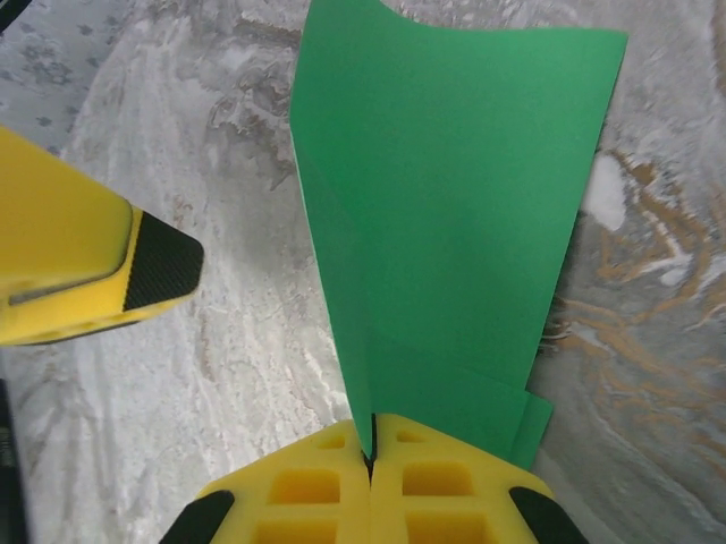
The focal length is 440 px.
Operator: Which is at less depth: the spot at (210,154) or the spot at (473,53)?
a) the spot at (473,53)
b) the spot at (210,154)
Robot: a)
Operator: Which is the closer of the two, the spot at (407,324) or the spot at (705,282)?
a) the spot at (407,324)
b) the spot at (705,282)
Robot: b)
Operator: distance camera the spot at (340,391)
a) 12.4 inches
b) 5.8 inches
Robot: b)
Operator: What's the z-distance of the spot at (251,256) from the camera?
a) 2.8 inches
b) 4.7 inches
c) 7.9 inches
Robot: c)
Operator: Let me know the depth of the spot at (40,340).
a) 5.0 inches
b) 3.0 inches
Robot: a)
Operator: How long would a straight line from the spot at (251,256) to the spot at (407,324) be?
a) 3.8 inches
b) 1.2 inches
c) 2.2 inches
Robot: a)
